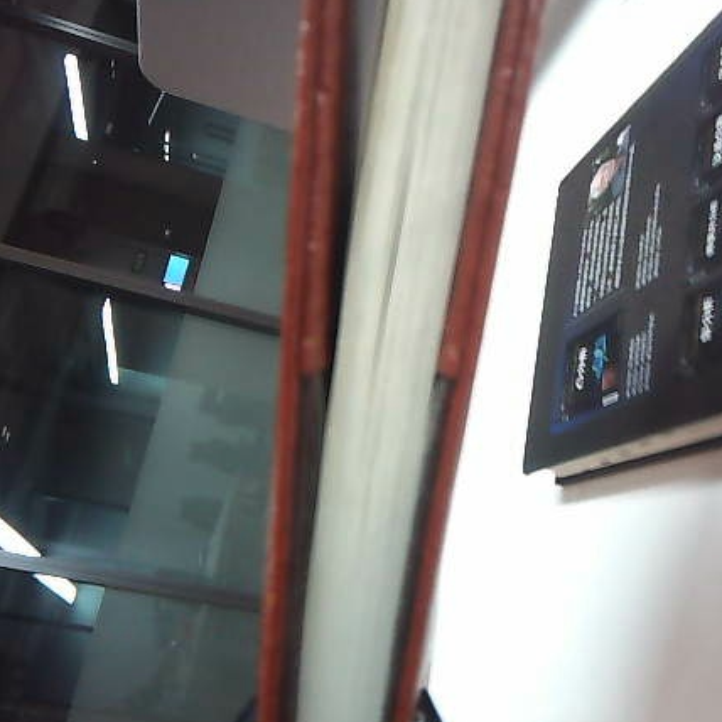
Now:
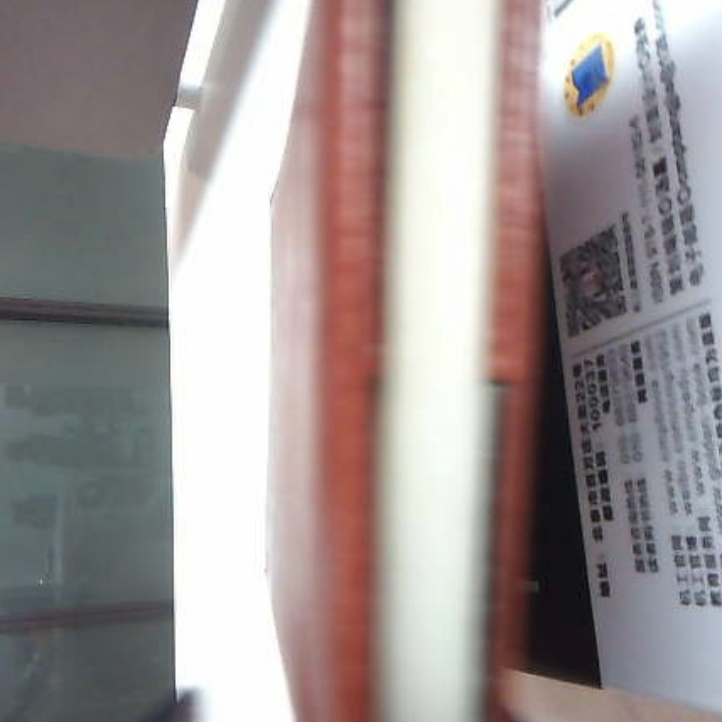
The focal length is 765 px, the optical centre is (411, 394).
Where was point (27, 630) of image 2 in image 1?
[174, 613]
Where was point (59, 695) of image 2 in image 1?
[186, 682]
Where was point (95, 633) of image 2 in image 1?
[229, 632]
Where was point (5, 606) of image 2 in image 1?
[161, 586]
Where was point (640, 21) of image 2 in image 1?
out of view
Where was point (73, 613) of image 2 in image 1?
[215, 608]
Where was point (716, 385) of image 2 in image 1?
out of view
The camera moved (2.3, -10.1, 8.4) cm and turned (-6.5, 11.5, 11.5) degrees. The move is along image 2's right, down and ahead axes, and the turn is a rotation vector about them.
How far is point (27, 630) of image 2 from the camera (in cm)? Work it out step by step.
Match in image 1: (174, 613)
Lens distortion: small
With the camera's turn undone = (174, 613) rotated by (6.5, -11.5, -11.5) degrees = (48, 596)
Disparity in y = 596 - 630 = -34 px
Pixels from centre = 596 - 394 = 202 px
Depth = (focal length × move down - pixels from centre × move ahead) / disparity = (765 × (-10.1) - 202 × 8.4) / (-34) = (-7726.5 - 1696.8) / (-34) = -9423.3 / (-34) = 277.2 cm
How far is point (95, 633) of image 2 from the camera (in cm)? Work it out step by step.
Match in image 1: (229, 632)
Lens distortion: small
With the camera's turn undone = (229, 632) rotated by (6.5, -11.5, -11.5) degrees = (112, 600)
Disparity in y = 600 - 633 = -33 px
Pixels from centre = 600 - 394 = 206 px
Depth = (focal length × move down - pixels from centre × move ahead) / disparity = (765 × (-10.1) - 206 × 8.4) / (-33) = (-7726.5 - 1730.4) / (-33) = -9456.9 / (-33) = 286.6 cm
